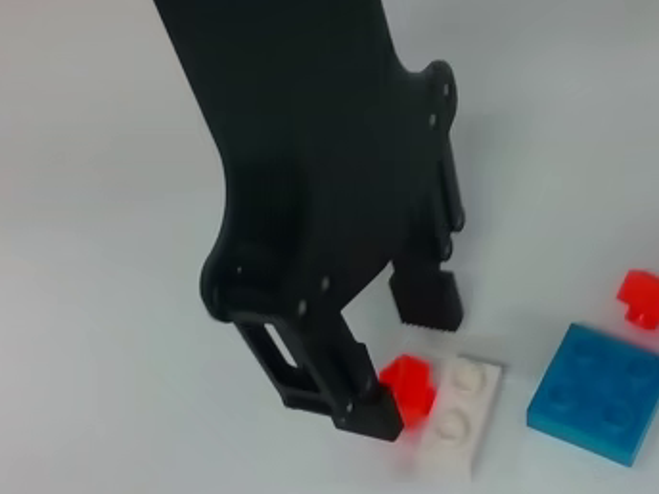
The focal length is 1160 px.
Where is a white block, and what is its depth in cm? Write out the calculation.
Position in the image: (460, 414)
Opposite edges: (440, 472), (478, 362)
Size in the image = sqrt((478 - 440)^2 + (472 - 362)^2) = 116 px
Actual size ≈ 3.3 cm
Distance from the camera = focal length * actual size / size in the image = 1160 * 3.3 / 116 = 33.0 cm
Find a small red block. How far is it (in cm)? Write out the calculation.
Position in the image: (405, 381)
Opposite edges: (397, 356), (428, 418)
Size in the image = sqrt((428 - 397)^2 + (418 - 356)^2) = 69 px
Actual size ≈ 2.0 cm
Distance from the camera = focal length * actual size / size in the image = 1160 * 2.0 / 69 = 33.6 cm
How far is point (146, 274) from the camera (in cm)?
37.0
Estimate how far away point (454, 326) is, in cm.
33.9
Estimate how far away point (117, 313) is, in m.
0.365
